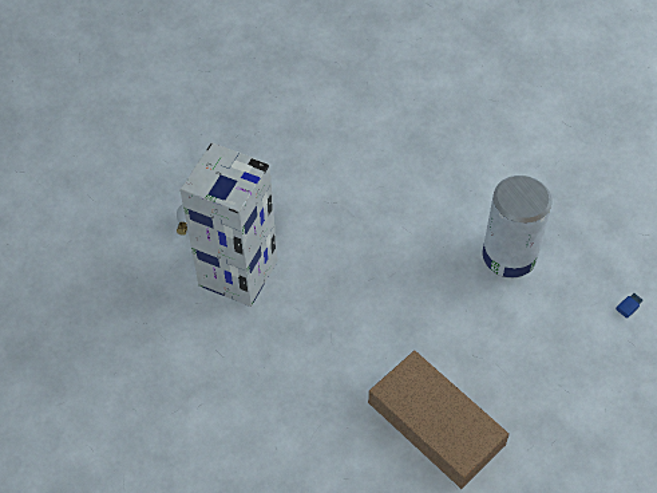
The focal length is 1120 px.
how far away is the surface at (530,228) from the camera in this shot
Approximately 4.1 ft.
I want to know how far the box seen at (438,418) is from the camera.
Approximately 3.9 ft.
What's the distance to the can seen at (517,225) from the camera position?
Approximately 4.0 ft.
